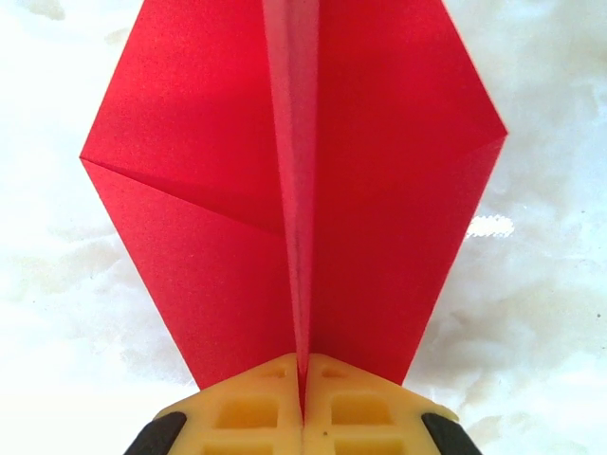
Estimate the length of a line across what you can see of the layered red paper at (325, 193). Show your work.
Real size ~ 10.2 cm
Endpoints: (99, 193), (481, 193)
Size in the image = 481 - 99 = 382 px
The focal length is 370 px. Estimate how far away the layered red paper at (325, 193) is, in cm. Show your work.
Depth = focal length * real size / size in the image = 370 * 10.2 / 382 = 9.9 cm
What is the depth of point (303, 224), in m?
0.10
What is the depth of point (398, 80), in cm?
9.5
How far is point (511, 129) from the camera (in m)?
0.10
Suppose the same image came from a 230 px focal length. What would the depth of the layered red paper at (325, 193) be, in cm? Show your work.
Depth = focal length * real size / size in the image = 230 * 10.2 / 382 = 6.1 cm
